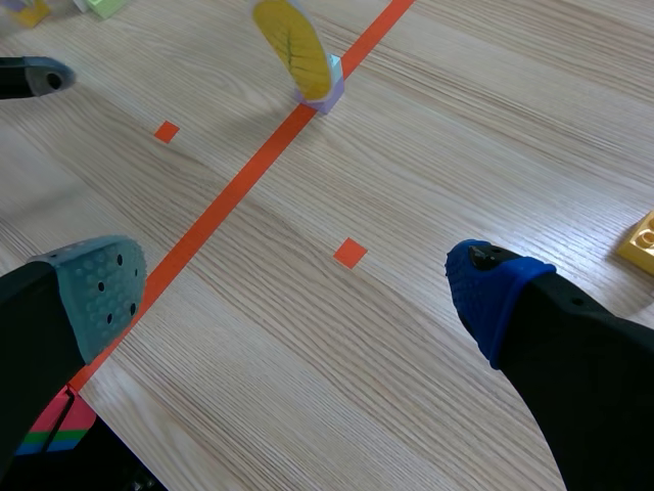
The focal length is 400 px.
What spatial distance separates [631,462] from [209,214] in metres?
0.326

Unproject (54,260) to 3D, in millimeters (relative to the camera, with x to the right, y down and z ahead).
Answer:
(-59, 4, 84)

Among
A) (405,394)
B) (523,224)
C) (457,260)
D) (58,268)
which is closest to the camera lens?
(58,268)

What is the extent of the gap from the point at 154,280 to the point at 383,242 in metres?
0.189

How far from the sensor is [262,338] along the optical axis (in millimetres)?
299

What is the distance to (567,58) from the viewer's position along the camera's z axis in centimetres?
35.4

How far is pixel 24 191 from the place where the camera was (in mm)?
379

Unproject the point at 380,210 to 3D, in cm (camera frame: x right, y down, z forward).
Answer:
(3.9, -2.7, 32.4)

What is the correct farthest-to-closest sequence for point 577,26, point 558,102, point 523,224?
point 577,26 → point 558,102 → point 523,224

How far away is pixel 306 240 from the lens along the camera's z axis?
323 mm

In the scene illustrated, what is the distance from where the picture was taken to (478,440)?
257 mm

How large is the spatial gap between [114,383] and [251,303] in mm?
120

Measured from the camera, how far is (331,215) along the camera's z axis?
1.078 ft

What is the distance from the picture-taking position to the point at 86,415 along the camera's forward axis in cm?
31.1

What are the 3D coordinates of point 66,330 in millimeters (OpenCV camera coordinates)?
(-58, 19, 86)

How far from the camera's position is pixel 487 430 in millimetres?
258

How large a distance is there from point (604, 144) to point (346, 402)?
0.287 m

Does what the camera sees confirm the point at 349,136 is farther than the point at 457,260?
Yes

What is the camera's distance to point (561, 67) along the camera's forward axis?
1.155 ft

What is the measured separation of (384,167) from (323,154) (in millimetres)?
55

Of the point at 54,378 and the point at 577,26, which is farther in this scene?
the point at 577,26

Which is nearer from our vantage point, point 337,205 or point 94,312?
point 94,312

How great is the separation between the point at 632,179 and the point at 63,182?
494mm
